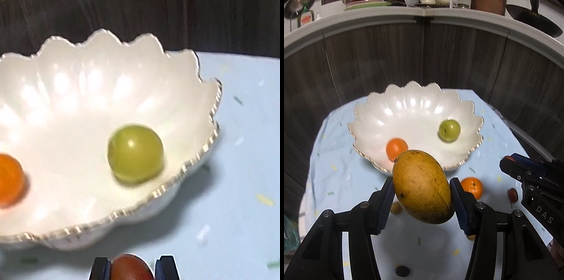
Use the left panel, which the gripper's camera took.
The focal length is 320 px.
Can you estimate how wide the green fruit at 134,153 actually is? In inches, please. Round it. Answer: 2 in.
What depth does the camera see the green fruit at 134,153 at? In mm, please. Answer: 250 mm.
